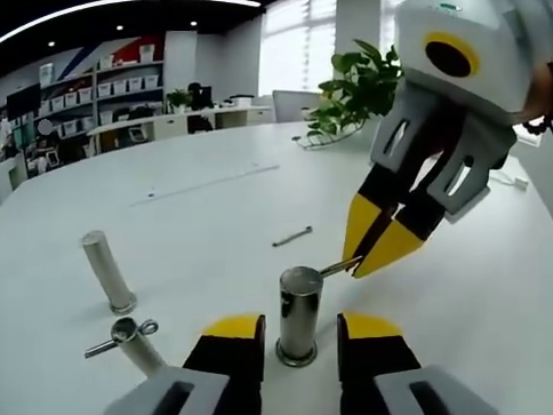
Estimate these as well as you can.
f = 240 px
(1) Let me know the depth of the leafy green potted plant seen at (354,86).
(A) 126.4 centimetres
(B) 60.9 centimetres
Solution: B
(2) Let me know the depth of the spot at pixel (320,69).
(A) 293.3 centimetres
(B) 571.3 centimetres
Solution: A
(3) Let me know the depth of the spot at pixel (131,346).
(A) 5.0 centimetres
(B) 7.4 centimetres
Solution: B
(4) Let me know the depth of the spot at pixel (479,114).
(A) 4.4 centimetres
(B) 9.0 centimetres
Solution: B
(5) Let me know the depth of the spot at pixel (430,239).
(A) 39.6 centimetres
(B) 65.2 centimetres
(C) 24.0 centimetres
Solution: C
